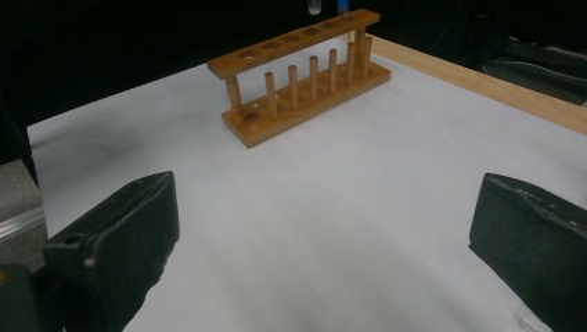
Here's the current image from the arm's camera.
depth of the surface at (302, 64): 49 centimetres.
distance between the surface at (528, 97) and the surface at (350, 299): 40 centimetres.
the surface at (159, 168) range from camera: 34 centimetres.
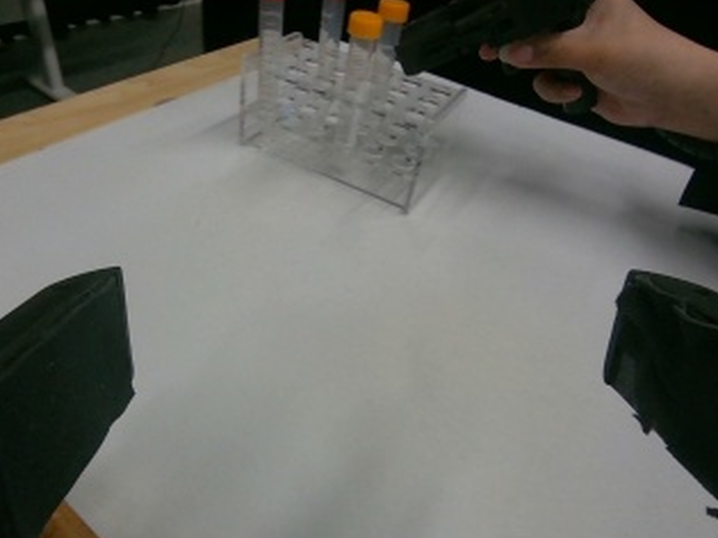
depth of the surface at (548, 158): 48 centimetres.
distance between the surface at (696, 64) and the surface at (548, 158): 16 centimetres.
the surface at (42, 450) range from camera: 6 centimetres.
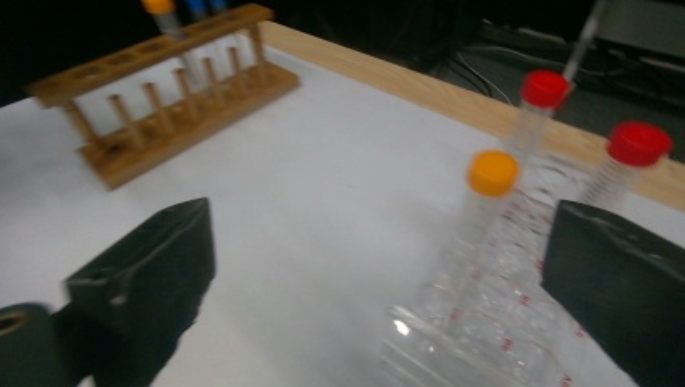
depth of the surface at (225, 126): 38 centimetres.
distance between the surface at (380, 258) and the surface at (225, 126): 23 centimetres.
the surface at (275, 147) range from camera: 36 centimetres.
